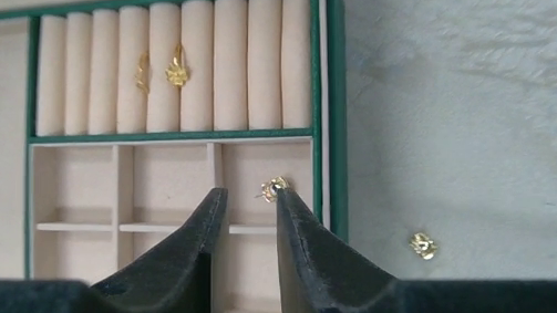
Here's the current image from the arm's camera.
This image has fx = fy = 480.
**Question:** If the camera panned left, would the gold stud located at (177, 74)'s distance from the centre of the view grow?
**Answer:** no

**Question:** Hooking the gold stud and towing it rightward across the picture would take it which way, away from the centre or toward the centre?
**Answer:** toward the centre

